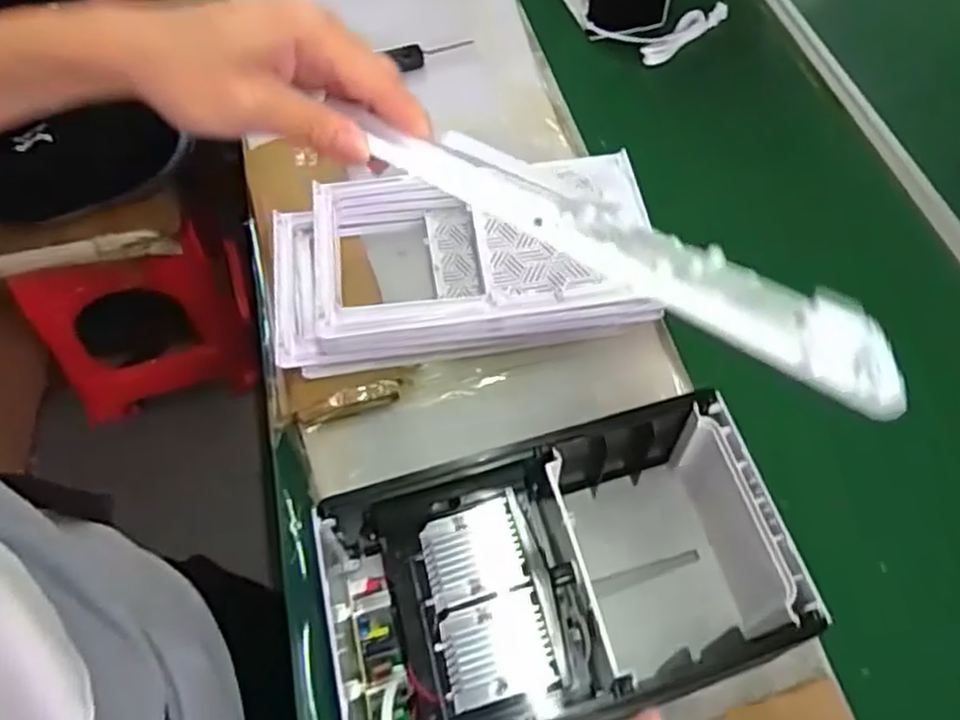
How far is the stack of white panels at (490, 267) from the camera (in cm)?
80.5
